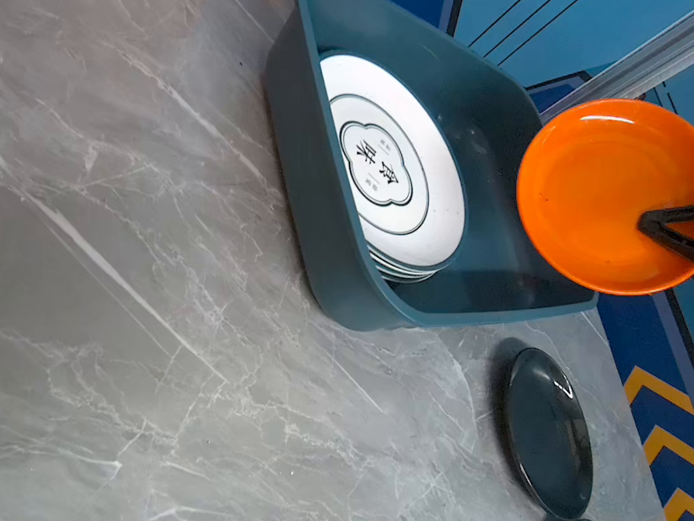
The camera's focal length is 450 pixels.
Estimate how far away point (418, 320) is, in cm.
25.9
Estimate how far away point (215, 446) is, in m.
0.242
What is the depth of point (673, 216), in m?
0.343
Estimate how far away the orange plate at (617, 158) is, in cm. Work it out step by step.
True size ≈ 14.8 cm
Edges: (583, 284), (654, 104)
Size in the image = sqrt((654 - 583)^2 + (284 - 104)^2) = 193 px
Depth = focal length * true size / size in the image = 450 * 14.8 / 193 = 34.5 cm
